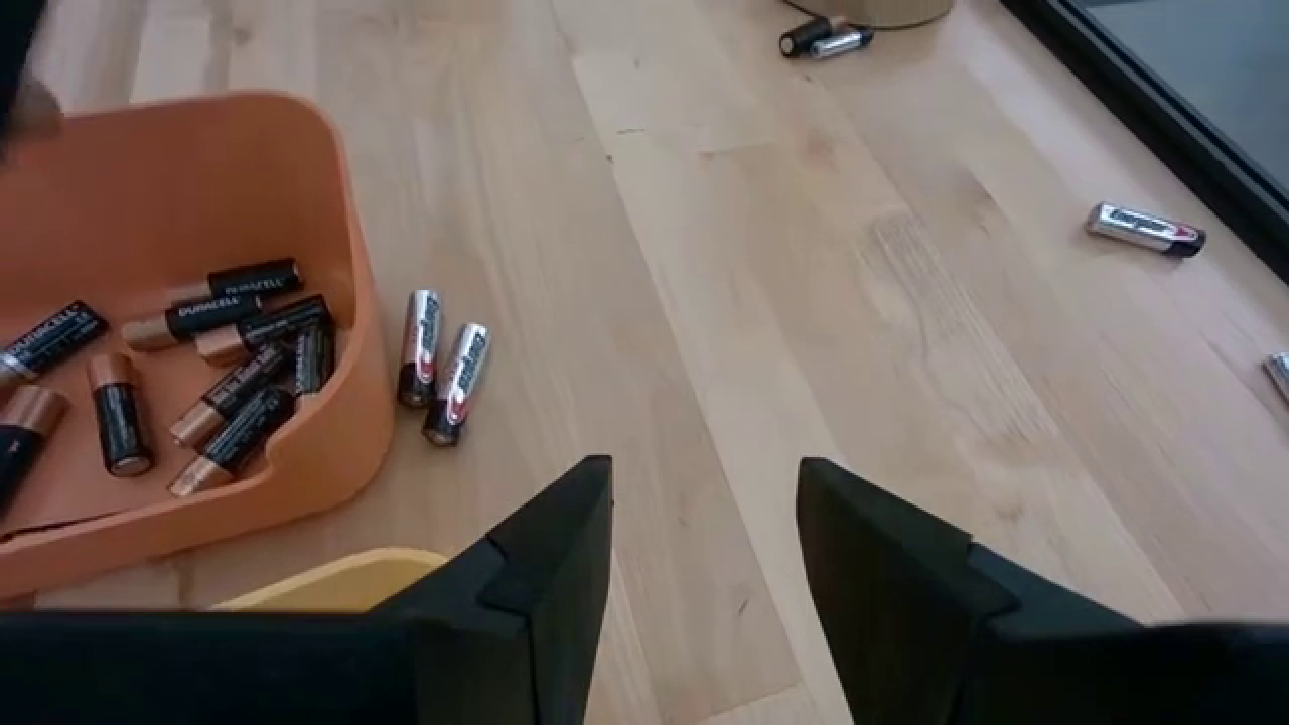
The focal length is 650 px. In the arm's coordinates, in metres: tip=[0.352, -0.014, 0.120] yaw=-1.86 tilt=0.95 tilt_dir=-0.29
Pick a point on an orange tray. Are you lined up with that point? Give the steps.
Orange tray: pixel (172, 192)
Going straight down, the gripper lands at: (684, 637)
Offset right in the image ≈ -0.192 m
Offset up in the image ≈ 0.145 m
Image right, in the arm's axes = (cos(yaw), sin(yaw)) = (cos(-1.86), sin(-1.86)) = (-0.285, -0.958)
Image up, in the arm's axes = (-sin(yaw), cos(yaw)) = (0.958, -0.285)
Move = offset right × image right + offset up × image up = -0.192 × (-0.285, -0.958) + 0.145 × (0.958, -0.285) = (0.194, 0.143) m
Goal = tip + move = (0.352, -0.014) + (0.194, 0.143) = (0.546, 0.129) m
Length of the move = √(0.194² + 0.143²) = 0.241 m
Lined up (within 0.02 m)? 0.241 ≥ 0.02, so no
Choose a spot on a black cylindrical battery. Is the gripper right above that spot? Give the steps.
Black cylindrical battery: pixel (113, 379)
Going straight down, the gripper lands at: (684, 637)
Offset right in the image ≈ -0.212 m
Offset up in the image ≈ 0.084 m
Image right, in the arm's axes = (cos(yaw), sin(yaw)) = (cos(-1.86), sin(-1.86)) = (-0.285, -0.958)
Image up, in the arm's axes = (-sin(yaw), cos(yaw)) = (0.958, -0.285)
Move = offset right × image right + offset up × image up = -0.212 × (-0.285, -0.958) + 0.084 × (0.958, -0.285) = (0.141, 0.179) m
Goal = tip + move = (0.352, -0.014) + (0.141, 0.179) = (0.493, 0.165) m
Length of the move = √(0.141² + 0.179²) = 0.228 m
Lined up (within 0.02 m)? 0.228 ≥ 0.02, so no
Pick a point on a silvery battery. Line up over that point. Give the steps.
Silvery battery: pixel (423, 323)
Going straight down, the gripper lands at: (684, 637)
Offset right in the image ≈ -0.102 m
Offset up in the image ≈ 0.116 m
Image right, in the arm's axes = (cos(yaw), sin(yaw)) = (cos(-1.86), sin(-1.86)) = (-0.285, -0.958)
Image up, in the arm's axes = (-sin(yaw), cos(yaw)) = (0.958, -0.285)
Move = offset right × image right + offset up × image up = -0.102 × (-0.285, -0.958) + 0.116 × (0.958, -0.285) = (0.140, 0.065) m
Goal = tip + move = (0.352, -0.014) + (0.140, 0.065) = (0.492, 0.051) m
Length of the move = √(0.140² + 0.065²) = 0.154 m
Already lined up (within 0.02 m)? 0.154 ≥ 0.02, so no
